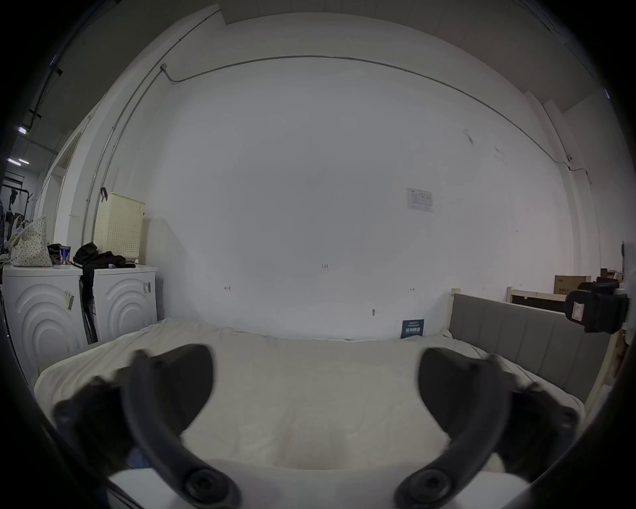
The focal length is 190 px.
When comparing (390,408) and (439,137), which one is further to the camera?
(439,137)

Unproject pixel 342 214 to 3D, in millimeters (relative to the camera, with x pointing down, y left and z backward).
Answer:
(-264, -153, -1199)

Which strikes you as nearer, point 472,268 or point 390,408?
point 390,408

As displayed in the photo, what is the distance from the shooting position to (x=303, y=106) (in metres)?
1.232

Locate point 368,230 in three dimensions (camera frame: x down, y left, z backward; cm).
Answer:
(-16.3, -32.9, -119.5)

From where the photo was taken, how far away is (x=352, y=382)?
63.3 centimetres

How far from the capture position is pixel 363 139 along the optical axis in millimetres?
1221

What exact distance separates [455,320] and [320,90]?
2105 millimetres

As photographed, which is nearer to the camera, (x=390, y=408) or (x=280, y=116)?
(x=390, y=408)

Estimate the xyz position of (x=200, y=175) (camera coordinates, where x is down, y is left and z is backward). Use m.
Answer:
(-0.636, 0.928, -1.217)

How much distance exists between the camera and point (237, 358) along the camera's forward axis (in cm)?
73.4

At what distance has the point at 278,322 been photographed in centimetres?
116.1

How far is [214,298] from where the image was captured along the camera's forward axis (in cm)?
117.1

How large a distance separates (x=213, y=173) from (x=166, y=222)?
57.0 cm

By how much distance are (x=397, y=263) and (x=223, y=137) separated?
1.668 meters

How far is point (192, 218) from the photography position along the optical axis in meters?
1.204

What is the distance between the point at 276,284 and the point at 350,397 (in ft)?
2.659

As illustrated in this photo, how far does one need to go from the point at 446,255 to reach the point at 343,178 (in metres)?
0.930

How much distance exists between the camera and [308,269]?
118.2 centimetres

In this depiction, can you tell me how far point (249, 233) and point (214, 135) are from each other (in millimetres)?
969

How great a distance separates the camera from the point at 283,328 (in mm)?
1158
